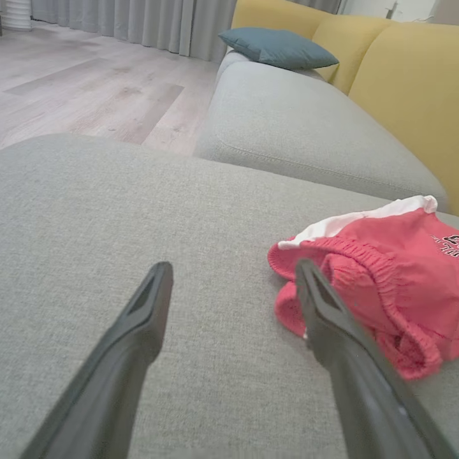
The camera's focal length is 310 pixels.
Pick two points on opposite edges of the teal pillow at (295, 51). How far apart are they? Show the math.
True size ≈ 65.6 cm
Endpoints: (221, 33), (338, 62)
Apparent size = sqrt((338 - 221)^2 + (62 - 33)^2) = 121 px
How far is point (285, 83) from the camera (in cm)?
108.5
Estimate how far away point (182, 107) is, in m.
1.840
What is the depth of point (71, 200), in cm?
28.9
